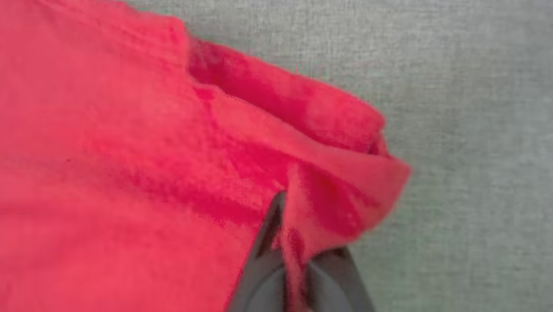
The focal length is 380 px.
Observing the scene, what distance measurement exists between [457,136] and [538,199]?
3.6 cm

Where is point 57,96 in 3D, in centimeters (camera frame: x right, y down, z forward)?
(-9.4, -2.6, 16.4)

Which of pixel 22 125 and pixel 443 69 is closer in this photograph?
pixel 443 69

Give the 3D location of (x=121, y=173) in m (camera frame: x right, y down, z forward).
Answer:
(-0.063, 0.007, 0.153)

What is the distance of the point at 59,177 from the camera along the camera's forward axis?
0.157m

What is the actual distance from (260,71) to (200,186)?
0.166 ft

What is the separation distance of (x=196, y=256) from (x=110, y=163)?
0.053 meters

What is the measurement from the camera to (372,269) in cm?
13.3

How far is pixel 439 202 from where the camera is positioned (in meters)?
0.132

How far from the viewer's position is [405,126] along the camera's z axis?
0.138m

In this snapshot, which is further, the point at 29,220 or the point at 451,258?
the point at 29,220

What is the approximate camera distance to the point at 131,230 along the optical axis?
150mm

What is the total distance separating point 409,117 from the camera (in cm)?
13.8

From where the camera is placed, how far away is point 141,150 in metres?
0.152

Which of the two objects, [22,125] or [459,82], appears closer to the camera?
[459,82]

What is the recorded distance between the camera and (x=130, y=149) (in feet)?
0.502

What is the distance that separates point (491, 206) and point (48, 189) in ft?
0.574

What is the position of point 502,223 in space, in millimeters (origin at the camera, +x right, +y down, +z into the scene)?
(81, 24, 128)

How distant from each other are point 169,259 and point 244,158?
51mm

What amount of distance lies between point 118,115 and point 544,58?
166 millimetres

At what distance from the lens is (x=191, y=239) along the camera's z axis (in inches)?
5.73
